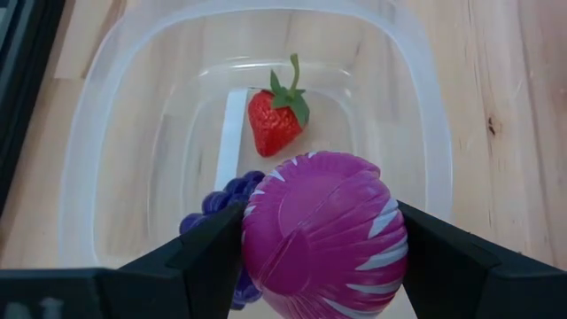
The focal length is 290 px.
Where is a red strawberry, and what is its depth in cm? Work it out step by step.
Position in the image: (278, 110)
Endpoints: (248, 112), (304, 100)
Size in pixels = √((304 - 248)² + (112 - 100)²) = 57 px
Actual size ≈ 2.9 cm
Distance = focal length · actual size / size in pixels = 290 · 2.9 / 57 = 14.8 cm
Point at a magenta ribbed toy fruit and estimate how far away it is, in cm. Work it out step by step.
Position in the image: (325, 235)
Endpoints: (243, 234), (406, 234)
Size in pixels = 406 - 243 = 163 px
Actual size ≈ 4.6 cm
Distance = focal length · actual size / size in pixels = 290 · 4.6 / 163 = 8.2 cm
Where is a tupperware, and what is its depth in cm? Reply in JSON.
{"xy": [190, 52], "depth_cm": 19.5}
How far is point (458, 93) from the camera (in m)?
0.174
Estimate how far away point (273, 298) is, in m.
0.082
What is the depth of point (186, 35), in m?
0.200
